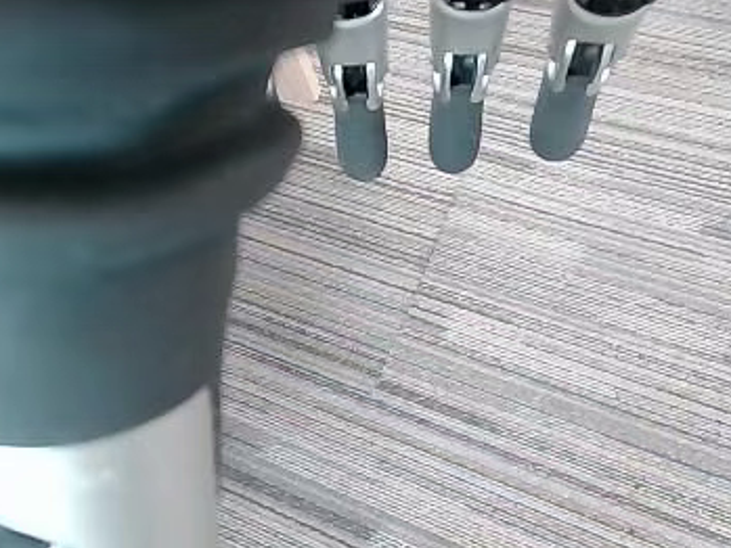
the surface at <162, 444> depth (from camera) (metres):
0.062
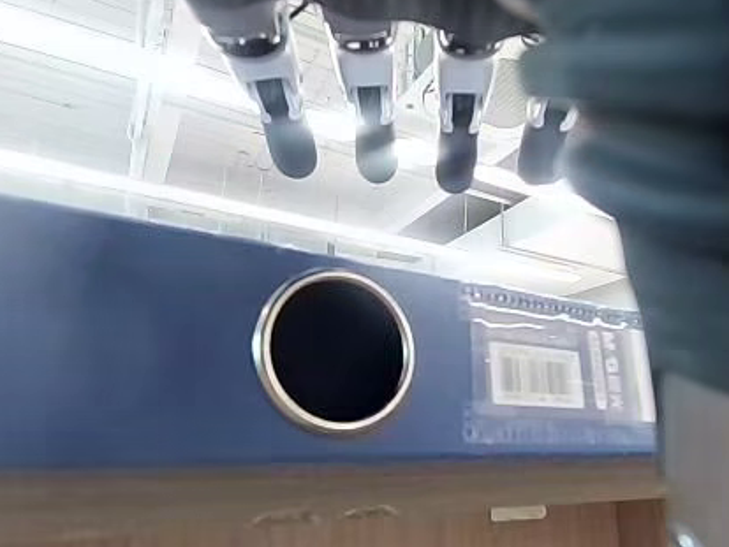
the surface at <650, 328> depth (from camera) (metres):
0.069
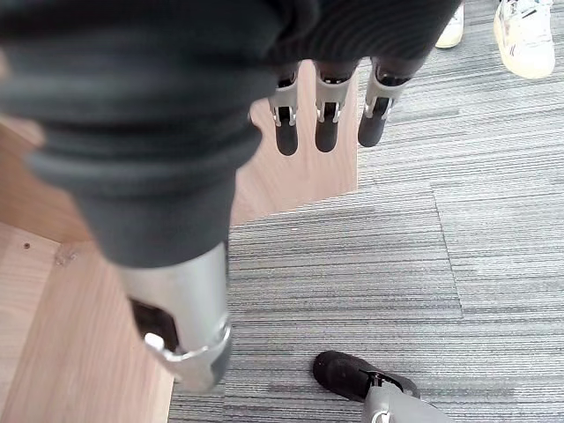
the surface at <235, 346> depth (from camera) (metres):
0.544
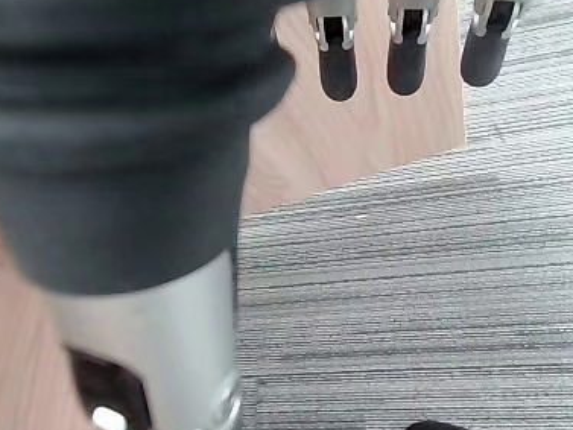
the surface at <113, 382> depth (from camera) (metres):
0.070
